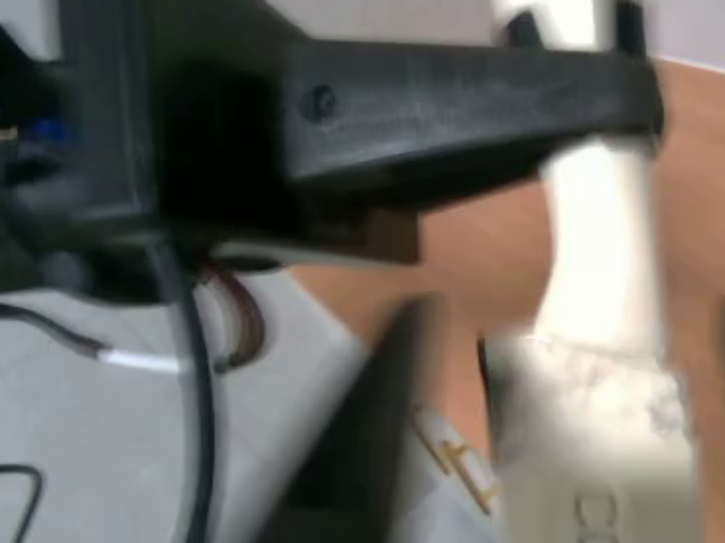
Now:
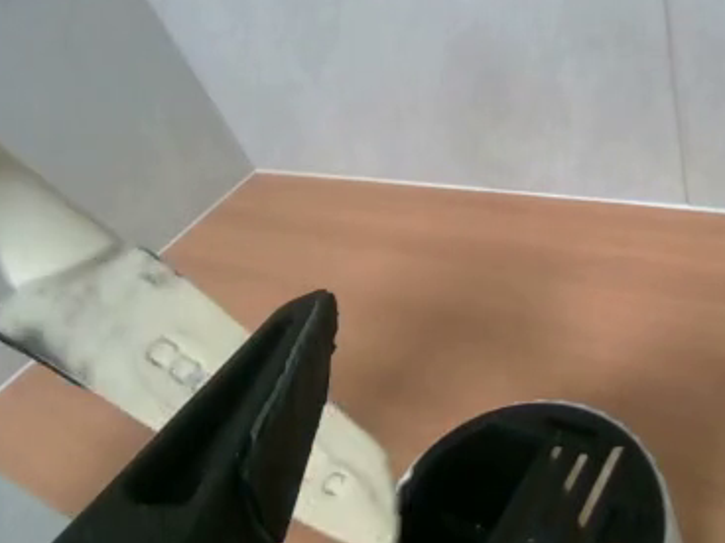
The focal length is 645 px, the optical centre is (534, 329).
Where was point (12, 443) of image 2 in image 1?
hidden
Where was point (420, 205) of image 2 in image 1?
[723, 85]
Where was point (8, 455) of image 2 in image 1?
hidden
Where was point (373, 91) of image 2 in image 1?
out of view
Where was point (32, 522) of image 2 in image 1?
[287, 316]
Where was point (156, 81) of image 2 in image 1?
out of view
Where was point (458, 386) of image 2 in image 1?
out of view
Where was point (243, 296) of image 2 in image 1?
hidden
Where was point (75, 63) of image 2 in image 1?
out of view
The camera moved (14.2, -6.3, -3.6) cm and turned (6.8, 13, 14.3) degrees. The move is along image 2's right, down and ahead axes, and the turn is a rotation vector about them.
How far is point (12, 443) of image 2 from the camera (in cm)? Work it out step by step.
Same point in image 1: hidden, so can't triangulate
Depth by eye ≈ 81.8 cm
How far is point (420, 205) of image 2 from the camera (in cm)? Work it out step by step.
Same point in image 1: (723, 85)
Lens distortion: small
Corrected for the turn = (723, 85) rotated by (-6.8, -13, -14.3) degrees = (517, 156)
Shift in x = 517 - 420 = 97 px
Pixels from centre = 517 - 534 = -17 px
Depth = (focal length · move right - pixels from centre · move ahead) / shift = (645 · 14.2 - (-17) · (-3.6)) / 97 = (9159 - 61.2) / 97 = 9097.8 / 97 = 93.8 cm
